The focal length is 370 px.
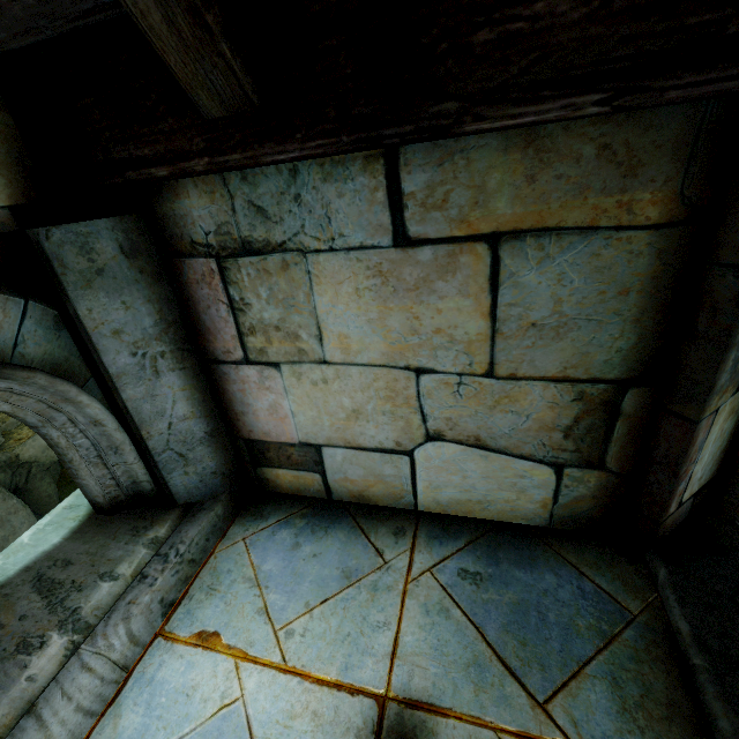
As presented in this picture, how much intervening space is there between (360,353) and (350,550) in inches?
34.1

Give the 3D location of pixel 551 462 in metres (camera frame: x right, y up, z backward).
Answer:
(0.70, -0.36, -1.41)

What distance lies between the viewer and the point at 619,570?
1.38m

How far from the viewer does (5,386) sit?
4.00 feet

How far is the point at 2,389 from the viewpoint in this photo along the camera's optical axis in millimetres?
1230

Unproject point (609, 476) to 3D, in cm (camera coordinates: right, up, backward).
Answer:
(89, -40, -138)

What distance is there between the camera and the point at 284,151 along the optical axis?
1042 mm

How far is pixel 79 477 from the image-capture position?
1581 mm

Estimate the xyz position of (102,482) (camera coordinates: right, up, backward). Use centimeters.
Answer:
(-117, -49, -161)

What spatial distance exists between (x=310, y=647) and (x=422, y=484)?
729 millimetres

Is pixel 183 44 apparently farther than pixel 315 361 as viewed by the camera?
No

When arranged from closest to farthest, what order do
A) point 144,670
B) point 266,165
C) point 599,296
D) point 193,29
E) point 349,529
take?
point 193,29 → point 599,296 → point 266,165 → point 144,670 → point 349,529

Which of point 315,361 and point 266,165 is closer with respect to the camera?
point 266,165

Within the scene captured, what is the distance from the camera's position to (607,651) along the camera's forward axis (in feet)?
3.85

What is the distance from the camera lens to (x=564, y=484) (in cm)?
145

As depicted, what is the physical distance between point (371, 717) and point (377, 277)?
53.2 inches

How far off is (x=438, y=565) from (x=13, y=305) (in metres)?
1.76

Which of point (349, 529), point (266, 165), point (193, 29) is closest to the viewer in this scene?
point (193, 29)

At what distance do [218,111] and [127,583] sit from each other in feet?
5.42

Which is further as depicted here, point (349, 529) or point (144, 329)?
point (349, 529)

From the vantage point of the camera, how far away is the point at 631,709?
3.44ft

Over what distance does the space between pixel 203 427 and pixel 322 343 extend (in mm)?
685

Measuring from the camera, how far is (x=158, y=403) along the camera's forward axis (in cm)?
149
